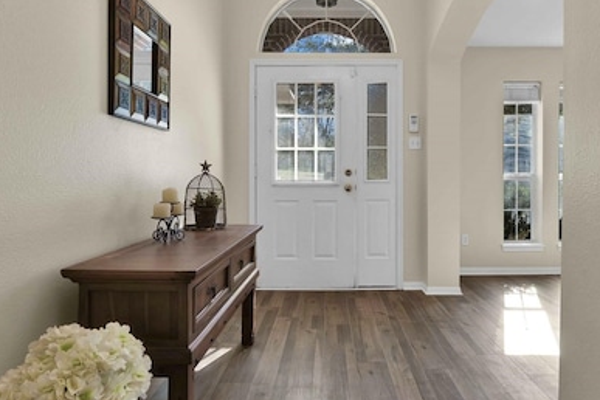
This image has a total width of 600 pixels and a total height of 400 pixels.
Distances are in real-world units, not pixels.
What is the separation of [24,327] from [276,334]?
1.96 metres

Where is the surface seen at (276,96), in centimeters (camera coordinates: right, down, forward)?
(-21, -99, 447)

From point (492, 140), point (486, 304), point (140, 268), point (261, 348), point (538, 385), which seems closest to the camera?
point (140, 268)

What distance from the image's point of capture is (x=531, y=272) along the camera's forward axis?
5.48 m

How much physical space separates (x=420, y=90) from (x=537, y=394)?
2.90m

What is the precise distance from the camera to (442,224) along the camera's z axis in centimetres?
422

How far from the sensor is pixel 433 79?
4174 mm

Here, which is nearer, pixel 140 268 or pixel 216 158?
pixel 140 268

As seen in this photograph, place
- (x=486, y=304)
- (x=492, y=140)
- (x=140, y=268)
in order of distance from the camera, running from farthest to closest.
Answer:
(x=492, y=140) → (x=486, y=304) → (x=140, y=268)

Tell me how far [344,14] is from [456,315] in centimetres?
294

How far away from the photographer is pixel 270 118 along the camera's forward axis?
4.46 meters

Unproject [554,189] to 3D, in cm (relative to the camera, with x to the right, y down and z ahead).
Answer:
(313, -13, 551)

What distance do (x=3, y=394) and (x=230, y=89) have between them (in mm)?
3605

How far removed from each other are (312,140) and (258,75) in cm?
81

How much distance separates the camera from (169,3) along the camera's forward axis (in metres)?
2.87

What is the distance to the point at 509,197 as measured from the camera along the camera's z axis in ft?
18.6

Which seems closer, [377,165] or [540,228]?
[377,165]

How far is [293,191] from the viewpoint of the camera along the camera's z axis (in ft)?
14.7

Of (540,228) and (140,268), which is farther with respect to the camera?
(540,228)

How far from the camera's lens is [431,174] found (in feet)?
13.8

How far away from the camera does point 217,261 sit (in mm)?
1980

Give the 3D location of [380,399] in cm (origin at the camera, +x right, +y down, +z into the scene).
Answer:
(40, 97, 227)

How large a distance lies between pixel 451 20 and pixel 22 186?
3.26 metres
